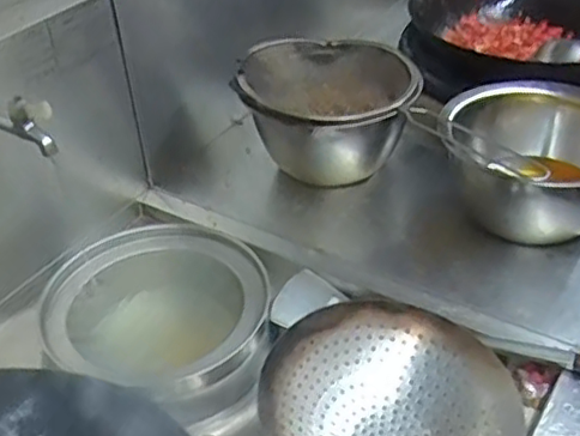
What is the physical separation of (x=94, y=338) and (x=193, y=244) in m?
0.21

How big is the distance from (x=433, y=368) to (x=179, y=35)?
91.9 centimetres

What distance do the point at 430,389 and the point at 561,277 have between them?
0.29m

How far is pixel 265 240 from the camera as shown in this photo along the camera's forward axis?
1150 millimetres

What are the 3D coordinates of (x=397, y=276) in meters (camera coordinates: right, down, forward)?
(0.160, 0.087, 1.092)

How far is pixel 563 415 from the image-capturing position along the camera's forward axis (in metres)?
0.87

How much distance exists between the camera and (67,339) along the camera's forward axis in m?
0.96

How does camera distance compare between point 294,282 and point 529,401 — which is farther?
point 294,282

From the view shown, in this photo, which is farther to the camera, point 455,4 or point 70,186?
point 455,4

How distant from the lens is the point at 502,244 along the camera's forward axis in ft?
3.67

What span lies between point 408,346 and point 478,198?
266 mm

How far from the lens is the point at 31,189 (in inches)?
46.77

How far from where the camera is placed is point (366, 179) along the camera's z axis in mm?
1292

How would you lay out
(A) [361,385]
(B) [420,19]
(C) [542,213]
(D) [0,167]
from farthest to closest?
(B) [420,19] > (D) [0,167] > (C) [542,213] > (A) [361,385]

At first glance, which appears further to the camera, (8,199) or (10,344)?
(8,199)

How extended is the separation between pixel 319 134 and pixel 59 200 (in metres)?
0.44

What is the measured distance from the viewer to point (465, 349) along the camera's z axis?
90.3 cm

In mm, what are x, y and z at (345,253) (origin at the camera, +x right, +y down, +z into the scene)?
(86, 55, 1131)

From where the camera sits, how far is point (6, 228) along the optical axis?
1.21 m

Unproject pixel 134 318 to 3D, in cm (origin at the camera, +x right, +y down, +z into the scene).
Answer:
(-21.1, 13.6, 99.4)

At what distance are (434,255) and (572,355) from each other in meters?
0.27

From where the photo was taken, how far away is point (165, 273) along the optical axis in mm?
1041

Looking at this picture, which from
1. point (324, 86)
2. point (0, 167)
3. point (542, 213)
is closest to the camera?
point (542, 213)
